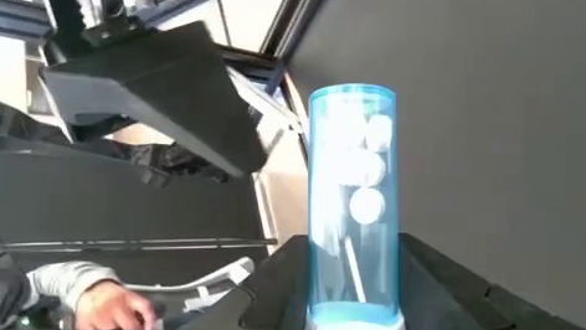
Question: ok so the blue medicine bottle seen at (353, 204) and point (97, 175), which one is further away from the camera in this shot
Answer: point (97, 175)

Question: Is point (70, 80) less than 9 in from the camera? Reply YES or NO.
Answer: YES

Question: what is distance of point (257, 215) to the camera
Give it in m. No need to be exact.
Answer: 2.43 m

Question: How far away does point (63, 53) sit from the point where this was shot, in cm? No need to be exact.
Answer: 14 cm

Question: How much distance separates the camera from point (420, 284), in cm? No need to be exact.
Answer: 8 cm

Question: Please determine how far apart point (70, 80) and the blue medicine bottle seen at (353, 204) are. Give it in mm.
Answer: 112 mm

